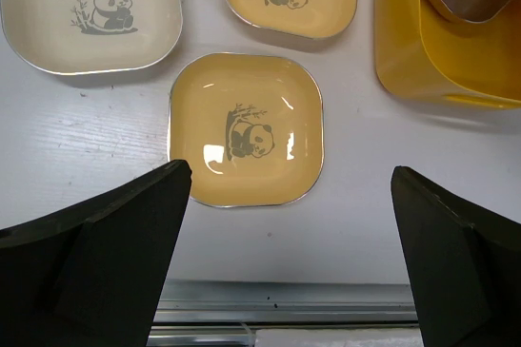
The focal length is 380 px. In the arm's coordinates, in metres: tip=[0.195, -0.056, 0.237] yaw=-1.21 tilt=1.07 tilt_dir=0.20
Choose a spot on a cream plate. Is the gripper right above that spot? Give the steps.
Cream plate: pixel (90, 2)
Going straight down, the gripper lands at: (232, 182)
Offset right in the picture ≈ -0.141 m
Offset up in the picture ≈ 0.168 m
Picture right, in the arm's axes = (cos(yaw), sin(yaw)) = (cos(-1.21), sin(-1.21)) = (0.353, -0.936)
Picture up, in the arm's axes = (-sin(yaw), cos(yaw)) = (0.936, 0.353)
Move = offset right × picture right + offset up × picture up = -0.141 × (0.353, -0.936) + 0.168 × (0.936, 0.353) = (0.107, 0.191) m
New position = tip + move = (0.195, -0.056) + (0.107, 0.191) = (0.302, 0.135) m
Length of the move = √(0.107² + 0.191²) = 0.219 m
Lined up (within 0.02 m)? 0.219 ≥ 0.02, so no
